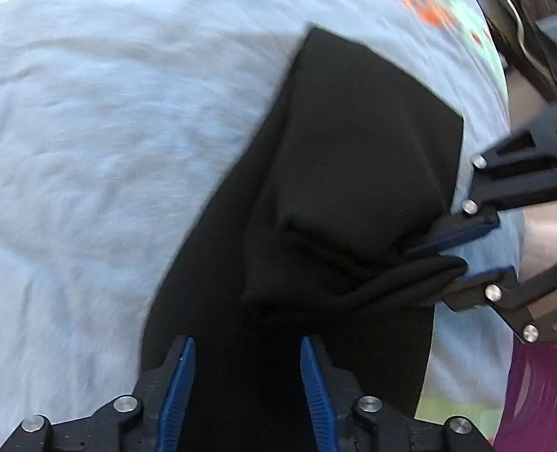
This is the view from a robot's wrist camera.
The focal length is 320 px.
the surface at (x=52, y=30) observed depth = 6 inches
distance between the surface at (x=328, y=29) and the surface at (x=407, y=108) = 3 inches
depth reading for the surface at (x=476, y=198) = 5 inches
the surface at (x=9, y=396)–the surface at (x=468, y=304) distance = 9 inches
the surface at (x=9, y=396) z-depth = 4 inches
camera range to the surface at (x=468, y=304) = 5 inches
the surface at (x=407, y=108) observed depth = 7 inches
